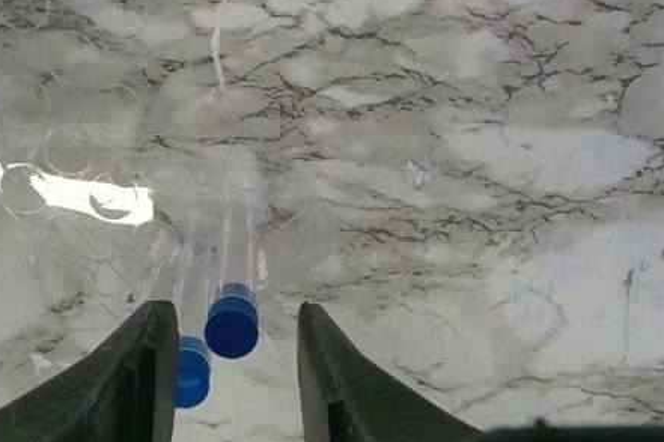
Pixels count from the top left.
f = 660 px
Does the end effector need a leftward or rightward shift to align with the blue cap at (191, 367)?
left
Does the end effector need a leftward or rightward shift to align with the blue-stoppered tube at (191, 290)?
left
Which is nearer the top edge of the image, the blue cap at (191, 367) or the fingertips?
the fingertips
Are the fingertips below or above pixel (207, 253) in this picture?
below
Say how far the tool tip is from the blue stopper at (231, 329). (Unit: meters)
~0.008 m
